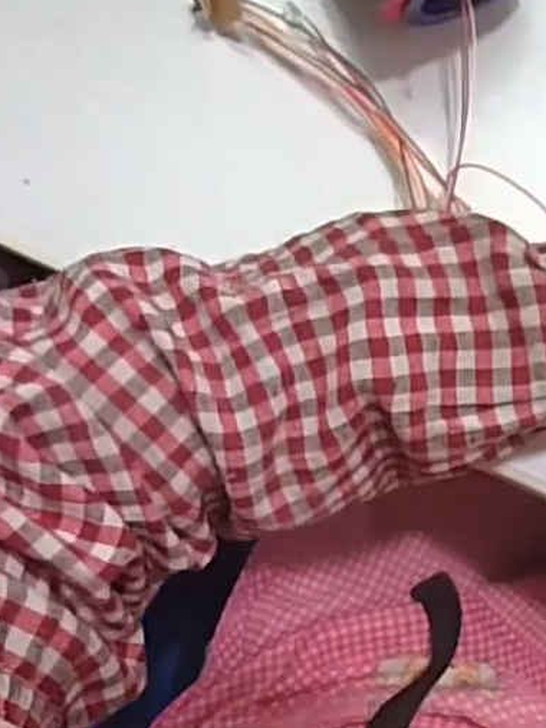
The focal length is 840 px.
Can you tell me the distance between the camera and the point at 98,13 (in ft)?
1.244

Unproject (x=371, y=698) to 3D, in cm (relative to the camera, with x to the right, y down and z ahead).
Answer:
(5.0, 17.2, 40.7)

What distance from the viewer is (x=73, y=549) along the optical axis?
22.6cm

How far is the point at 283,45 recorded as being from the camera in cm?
35.9

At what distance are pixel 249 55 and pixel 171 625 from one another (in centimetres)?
49.2

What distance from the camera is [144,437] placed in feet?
0.807

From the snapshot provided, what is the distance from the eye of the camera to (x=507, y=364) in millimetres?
250

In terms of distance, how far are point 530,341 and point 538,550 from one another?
1.023ft

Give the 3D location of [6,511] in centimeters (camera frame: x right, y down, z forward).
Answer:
(-6.7, 3.9, 22.2)

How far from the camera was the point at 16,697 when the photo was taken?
207mm

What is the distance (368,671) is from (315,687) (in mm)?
31

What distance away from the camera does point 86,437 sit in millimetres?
240

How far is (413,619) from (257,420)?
260 millimetres

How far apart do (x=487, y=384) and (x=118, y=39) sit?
220mm

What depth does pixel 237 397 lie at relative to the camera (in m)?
0.248

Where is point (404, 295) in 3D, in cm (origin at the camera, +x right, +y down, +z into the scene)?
(3.8, -1.8, 24.7)

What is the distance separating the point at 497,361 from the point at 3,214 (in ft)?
0.716

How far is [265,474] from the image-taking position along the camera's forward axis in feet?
0.833
